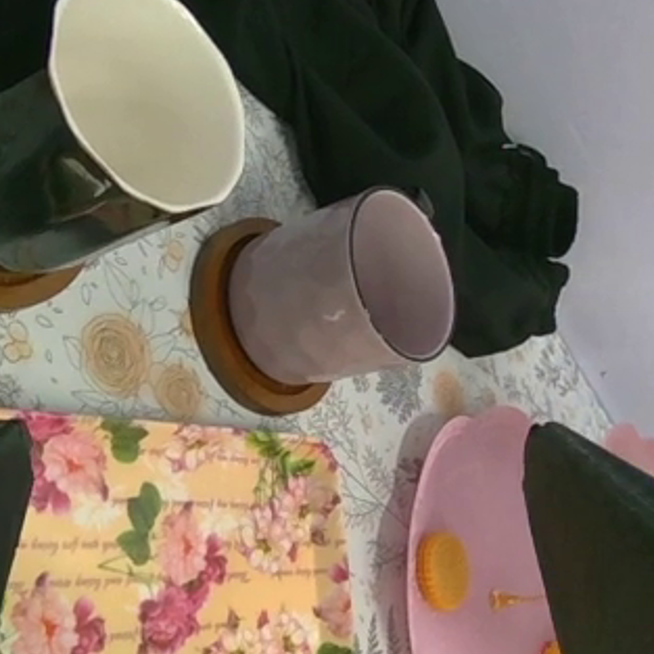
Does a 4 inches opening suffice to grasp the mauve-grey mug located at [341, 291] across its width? Yep
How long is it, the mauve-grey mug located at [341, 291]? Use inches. About 4.6 inches
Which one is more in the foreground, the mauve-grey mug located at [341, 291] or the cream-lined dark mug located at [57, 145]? The cream-lined dark mug
